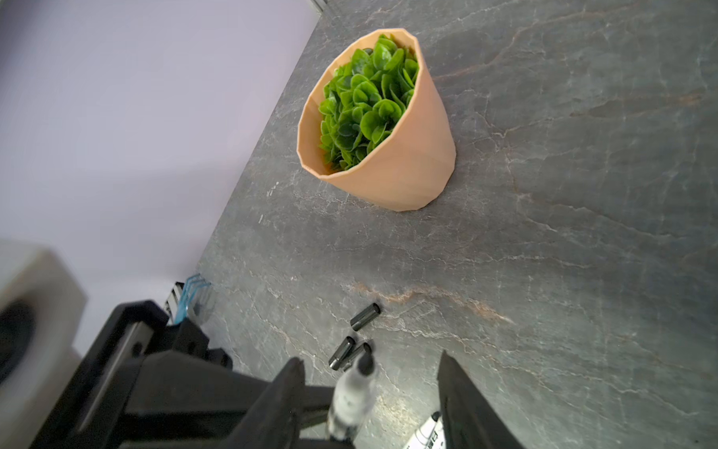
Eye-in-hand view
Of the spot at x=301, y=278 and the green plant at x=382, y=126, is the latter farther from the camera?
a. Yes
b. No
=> b
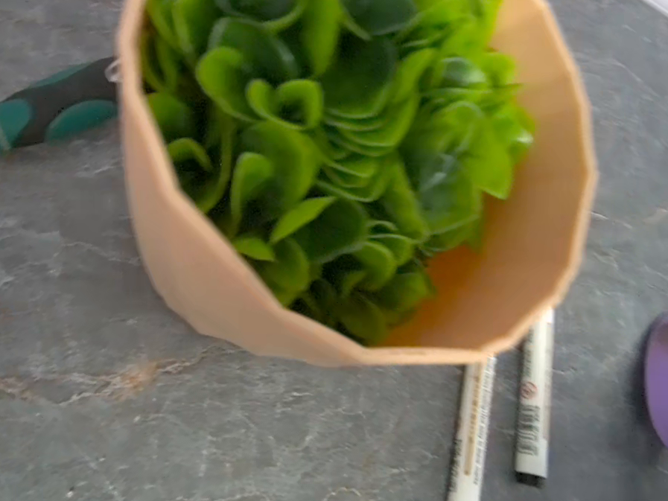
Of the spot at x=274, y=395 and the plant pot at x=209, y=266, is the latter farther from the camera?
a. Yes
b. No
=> b
